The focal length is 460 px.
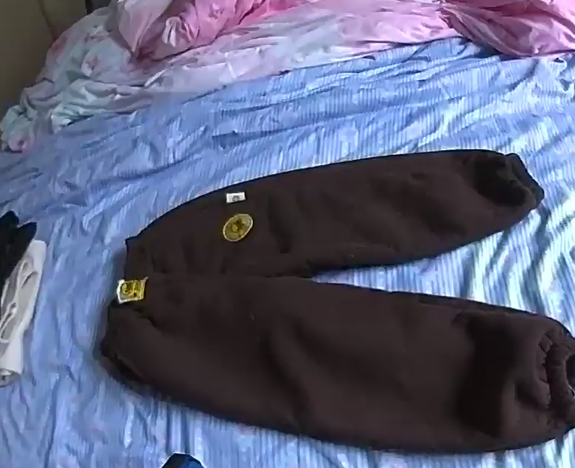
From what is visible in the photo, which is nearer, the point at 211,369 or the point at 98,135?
the point at 211,369

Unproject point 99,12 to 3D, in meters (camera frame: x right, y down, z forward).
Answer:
(-0.638, -0.724, 1.298)

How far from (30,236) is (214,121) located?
1.180 feet

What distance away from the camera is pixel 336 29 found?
32.53 inches

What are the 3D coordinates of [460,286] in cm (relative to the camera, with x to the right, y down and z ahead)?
(19.2, 5.7, 48.9)

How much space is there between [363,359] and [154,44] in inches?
33.93

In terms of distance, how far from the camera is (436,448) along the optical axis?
0.376 meters

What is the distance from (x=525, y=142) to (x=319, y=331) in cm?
41.7

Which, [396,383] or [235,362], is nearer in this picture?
[396,383]

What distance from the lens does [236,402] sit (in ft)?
1.478

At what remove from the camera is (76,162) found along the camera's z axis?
32.79 inches

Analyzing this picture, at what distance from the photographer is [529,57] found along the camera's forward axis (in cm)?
73.1

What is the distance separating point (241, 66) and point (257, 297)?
1.750ft

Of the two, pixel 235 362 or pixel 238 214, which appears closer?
pixel 235 362

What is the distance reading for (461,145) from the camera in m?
0.629

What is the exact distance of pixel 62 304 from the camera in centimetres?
63.3

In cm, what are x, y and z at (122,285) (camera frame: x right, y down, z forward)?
(-21.1, 5.6, 56.2)

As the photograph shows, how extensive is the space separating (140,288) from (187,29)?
1.963ft

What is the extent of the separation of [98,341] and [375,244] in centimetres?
38.2

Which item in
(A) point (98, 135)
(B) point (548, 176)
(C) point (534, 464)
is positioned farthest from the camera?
(A) point (98, 135)

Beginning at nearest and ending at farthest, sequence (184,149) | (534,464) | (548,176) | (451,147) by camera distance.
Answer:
(534,464)
(548,176)
(451,147)
(184,149)

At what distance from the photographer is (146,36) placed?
41.04 inches

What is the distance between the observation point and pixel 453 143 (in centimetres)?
63.6
